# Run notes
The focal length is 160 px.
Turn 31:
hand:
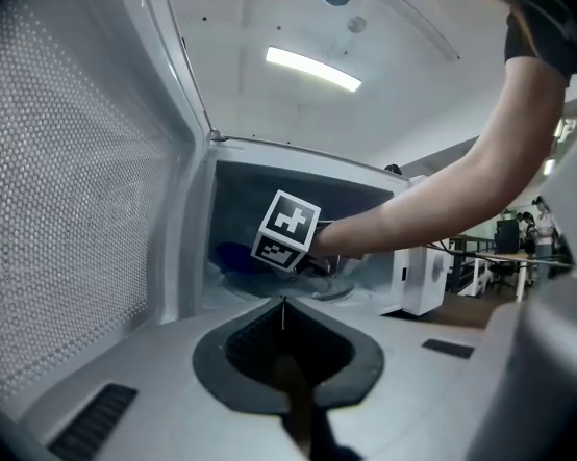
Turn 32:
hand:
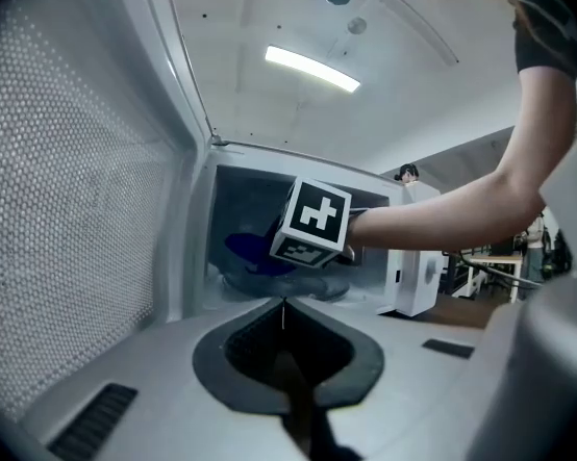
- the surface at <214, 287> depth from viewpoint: 0.2m
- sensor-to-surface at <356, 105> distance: 2.6m
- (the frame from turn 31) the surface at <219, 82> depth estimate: 2.1m
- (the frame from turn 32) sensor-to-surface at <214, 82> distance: 2.2m
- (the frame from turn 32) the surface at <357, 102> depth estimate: 2.5m
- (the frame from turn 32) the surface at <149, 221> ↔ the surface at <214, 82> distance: 3.8m
